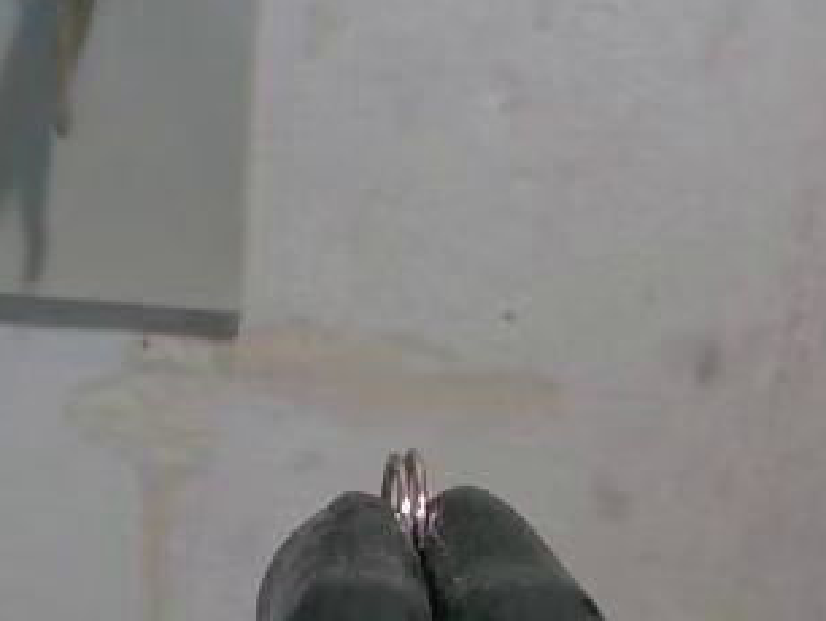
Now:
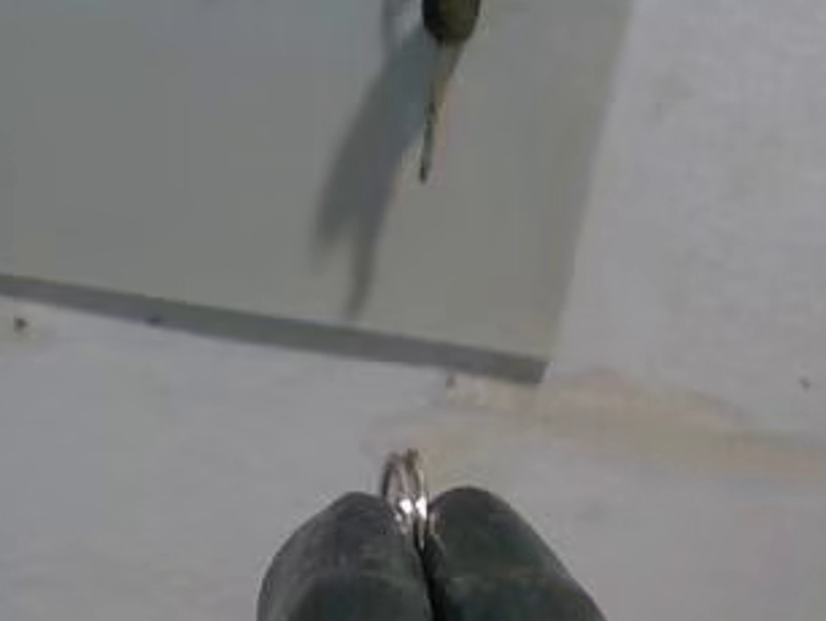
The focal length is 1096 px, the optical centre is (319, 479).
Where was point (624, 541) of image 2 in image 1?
hidden
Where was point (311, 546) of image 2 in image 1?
on the gripper
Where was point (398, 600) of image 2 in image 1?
on the gripper
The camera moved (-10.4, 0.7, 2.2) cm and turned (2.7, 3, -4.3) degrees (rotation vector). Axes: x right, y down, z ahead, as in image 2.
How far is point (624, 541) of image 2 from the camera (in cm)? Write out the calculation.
In image 1: hidden, so can't triangulate
Estimated depth ≈ 41.0 cm
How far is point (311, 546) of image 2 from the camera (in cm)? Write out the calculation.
In image 1: it moves with the camera, so can't triangulate
Estimated depth ≈ 8.5 cm
